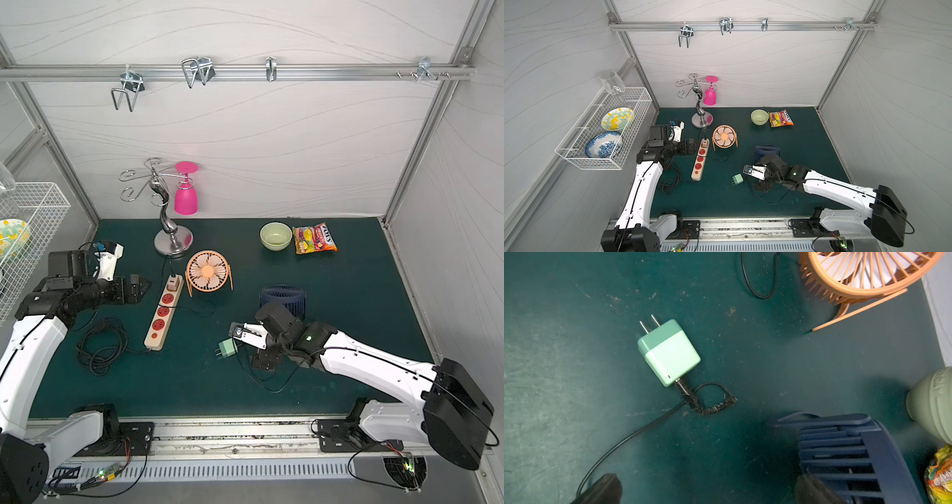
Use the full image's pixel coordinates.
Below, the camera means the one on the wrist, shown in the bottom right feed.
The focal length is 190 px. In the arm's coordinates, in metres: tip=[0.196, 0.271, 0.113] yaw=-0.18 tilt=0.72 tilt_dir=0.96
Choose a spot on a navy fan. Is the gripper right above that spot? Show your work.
Navy fan: at (850, 462)
Going straight down, the gripper lands at: (674, 452)
Error right in the image ≈ 0.121 m
Error up in the image ≈ 0.002 m
Image right, in the arm's axes = (cos(yaw), sin(yaw)) = (cos(-0.18), sin(-0.18)) = (0.984, -0.179)
Image up, in the arm's axes = (-sin(yaw), cos(yaw)) = (0.179, 0.984)
Move = error right × image right + error up × image up = 0.121 × (0.984, -0.179) + 0.002 × (0.179, 0.984) = (0.119, -0.020) m
Target = tip + move = (0.196, 0.271) + (0.119, -0.020) = (0.315, 0.251) m
Distance to move = √(0.119² + (-0.020)²) = 0.121 m
Lined up (within 0.02 m)? 0.121 ≥ 0.02, so no
